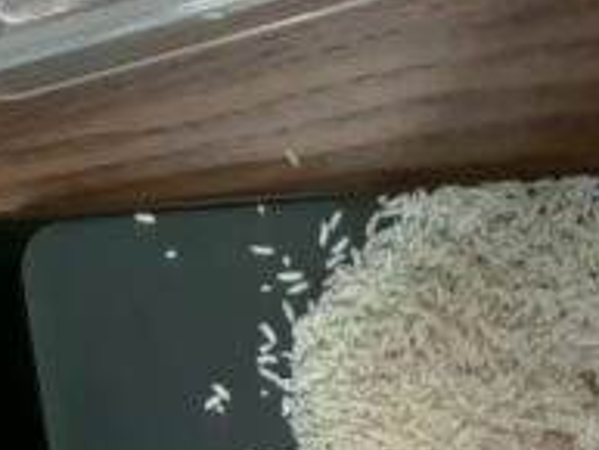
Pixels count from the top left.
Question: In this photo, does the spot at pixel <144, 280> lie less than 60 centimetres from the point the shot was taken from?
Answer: Yes

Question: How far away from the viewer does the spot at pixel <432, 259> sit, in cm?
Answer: It's about 27.5 centimetres away.

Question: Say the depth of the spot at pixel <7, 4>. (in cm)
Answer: 27.3 centimetres or so.

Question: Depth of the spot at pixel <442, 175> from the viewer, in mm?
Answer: It's 274 millimetres away.

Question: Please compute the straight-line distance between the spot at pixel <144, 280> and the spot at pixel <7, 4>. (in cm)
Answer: 8.6 centimetres or so.

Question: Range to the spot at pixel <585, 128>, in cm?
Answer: Looks like 26.7 centimetres.

